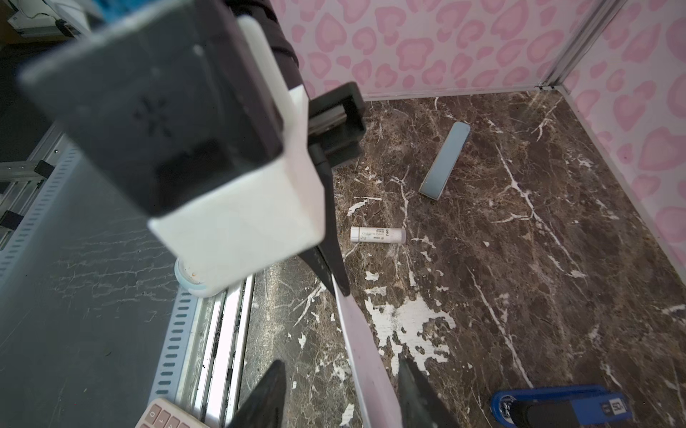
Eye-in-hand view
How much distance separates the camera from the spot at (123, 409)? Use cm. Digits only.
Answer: 34.5
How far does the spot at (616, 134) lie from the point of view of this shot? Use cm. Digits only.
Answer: 50.3
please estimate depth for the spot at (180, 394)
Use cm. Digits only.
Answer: 34.9
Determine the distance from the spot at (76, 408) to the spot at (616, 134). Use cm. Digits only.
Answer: 106.4
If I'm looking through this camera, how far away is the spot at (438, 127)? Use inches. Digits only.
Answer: 21.8
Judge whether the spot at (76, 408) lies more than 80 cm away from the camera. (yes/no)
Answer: No.
